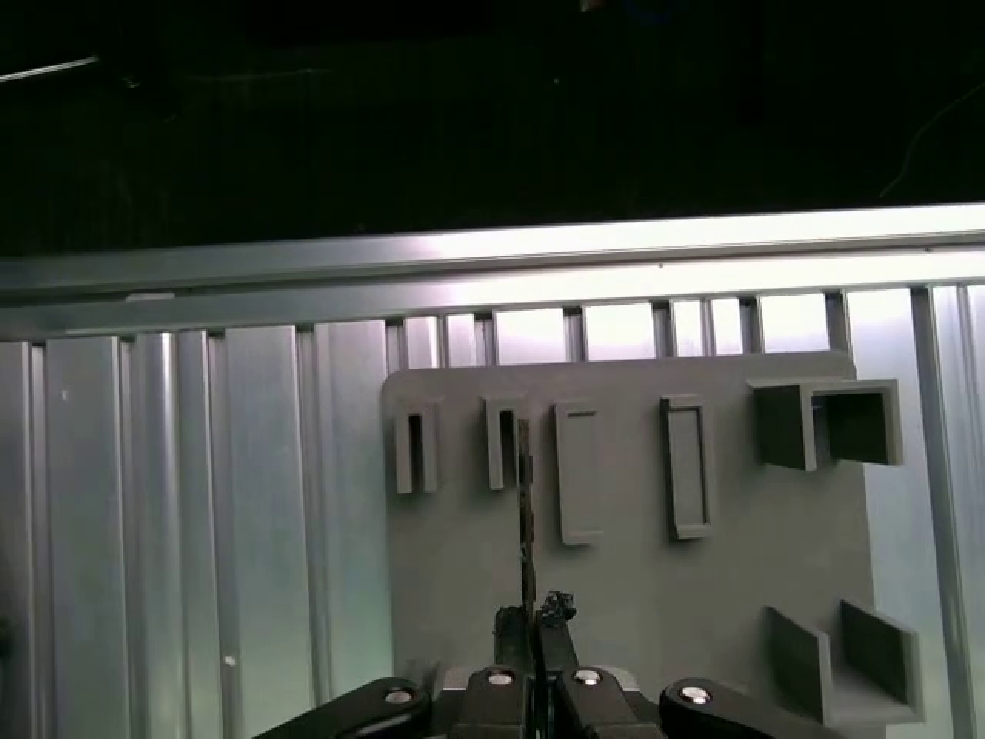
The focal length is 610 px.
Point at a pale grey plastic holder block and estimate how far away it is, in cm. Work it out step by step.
Pixel: (679, 538)
Opposite edges: (390, 560), (868, 544)
Size in pixels = √((868 − 390)² + (560 − 544)²) = 478 px
True size ≈ 20.7 cm
Distance = focal length × true size / size in pixels = 610 × 20.7 / 478 = 26.4 cm
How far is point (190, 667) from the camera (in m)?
0.262
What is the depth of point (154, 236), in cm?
105.4
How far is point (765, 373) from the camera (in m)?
0.266
